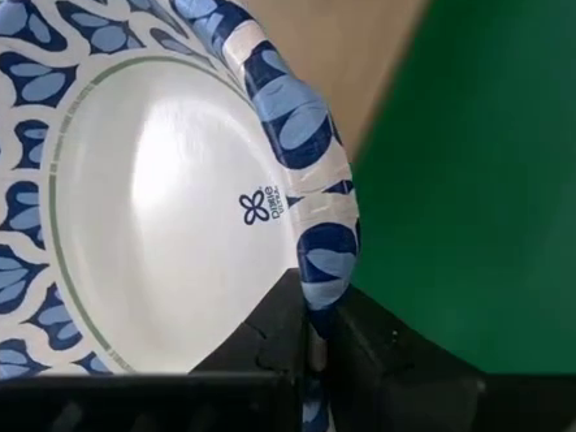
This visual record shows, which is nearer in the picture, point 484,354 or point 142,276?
point 142,276

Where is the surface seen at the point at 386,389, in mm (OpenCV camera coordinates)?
(13, 23, 57)

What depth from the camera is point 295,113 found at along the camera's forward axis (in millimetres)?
82

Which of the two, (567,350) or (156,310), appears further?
(567,350)

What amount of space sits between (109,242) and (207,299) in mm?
49

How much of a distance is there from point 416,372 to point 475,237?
26.0 centimetres

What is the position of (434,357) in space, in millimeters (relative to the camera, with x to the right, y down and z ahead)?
(22, 21, 64)

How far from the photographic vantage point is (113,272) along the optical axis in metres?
0.165

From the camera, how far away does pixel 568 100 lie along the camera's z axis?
0.257 metres

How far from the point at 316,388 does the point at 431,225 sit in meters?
0.241

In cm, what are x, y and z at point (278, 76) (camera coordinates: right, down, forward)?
(-0.2, -2.7, 8.3)

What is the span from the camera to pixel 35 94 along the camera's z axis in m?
0.147

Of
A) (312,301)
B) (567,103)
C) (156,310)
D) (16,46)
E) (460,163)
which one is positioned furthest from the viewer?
(460,163)

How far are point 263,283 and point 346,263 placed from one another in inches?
2.26

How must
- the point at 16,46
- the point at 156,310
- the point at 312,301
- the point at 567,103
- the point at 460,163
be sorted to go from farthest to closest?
the point at 460,163, the point at 567,103, the point at 156,310, the point at 16,46, the point at 312,301

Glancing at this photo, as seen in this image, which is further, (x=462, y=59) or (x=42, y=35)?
(x=462, y=59)

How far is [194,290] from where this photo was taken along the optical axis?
15.1 centimetres

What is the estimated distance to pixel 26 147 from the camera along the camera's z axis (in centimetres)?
15.4

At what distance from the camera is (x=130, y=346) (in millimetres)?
161

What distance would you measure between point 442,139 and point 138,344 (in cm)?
23.4

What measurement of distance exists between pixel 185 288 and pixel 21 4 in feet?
0.348

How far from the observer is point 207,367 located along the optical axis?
0.196ft

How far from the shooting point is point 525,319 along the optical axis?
28.9 centimetres
